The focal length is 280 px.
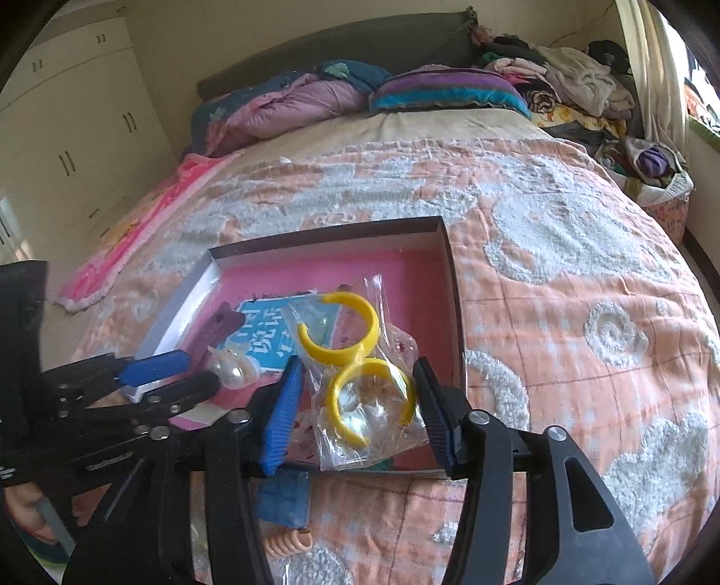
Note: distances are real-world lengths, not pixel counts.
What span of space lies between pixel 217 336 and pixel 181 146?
2929 millimetres

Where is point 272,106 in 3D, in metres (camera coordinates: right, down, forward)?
(-0.387, -0.849, 0.990)

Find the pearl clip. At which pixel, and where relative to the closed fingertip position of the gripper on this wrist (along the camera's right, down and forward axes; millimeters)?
(234,369), offset (-99, 23, 69)

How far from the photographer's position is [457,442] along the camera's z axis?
0.069m

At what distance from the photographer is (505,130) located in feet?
1.840

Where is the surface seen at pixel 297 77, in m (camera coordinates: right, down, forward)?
(-0.299, -1.061, 1.017)

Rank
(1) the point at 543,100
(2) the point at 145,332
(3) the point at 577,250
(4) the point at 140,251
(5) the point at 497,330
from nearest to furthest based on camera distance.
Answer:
1. (5) the point at 497,330
2. (3) the point at 577,250
3. (2) the point at 145,332
4. (4) the point at 140,251
5. (1) the point at 543,100

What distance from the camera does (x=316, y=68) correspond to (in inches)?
38.74

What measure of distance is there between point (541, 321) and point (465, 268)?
9.1cm

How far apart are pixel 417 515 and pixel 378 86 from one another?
1331 millimetres

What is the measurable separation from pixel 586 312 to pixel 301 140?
0.995 m

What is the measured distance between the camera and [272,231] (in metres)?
0.395

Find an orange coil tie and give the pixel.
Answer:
(288, 542)

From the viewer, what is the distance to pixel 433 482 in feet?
0.444

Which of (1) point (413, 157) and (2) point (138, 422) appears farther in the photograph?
(1) point (413, 157)

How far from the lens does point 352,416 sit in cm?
10.7

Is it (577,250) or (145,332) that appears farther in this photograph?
(145,332)

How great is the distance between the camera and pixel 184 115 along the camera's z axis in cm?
182.5

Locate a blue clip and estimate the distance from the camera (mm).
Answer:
(286, 500), 128 mm

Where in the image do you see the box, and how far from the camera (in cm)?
(455, 293), 19.1 cm

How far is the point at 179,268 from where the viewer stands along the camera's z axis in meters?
0.395
